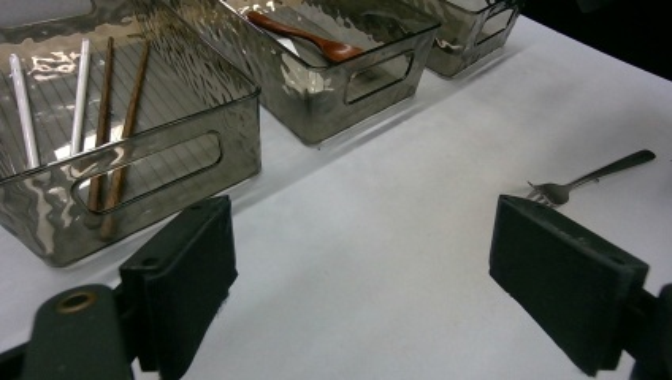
Report the depth difference of the spot at [374, 76] with respect to the spot at [21, 165]. Tell me briefly. Answer: Something like 4.9 in.
From where the camera sits, does the spot at [430, 106] lie nearer than the spot at [162, 141]? Return a boolean. Answer: False
What's the range from the camera to the spot at [501, 186]? Tell me briefly. Answer: Around 11.7 in.
how far away is the spot at [458, 59] from the camera in this shot
Tell me briefly. Answer: Close to 14.9 in.
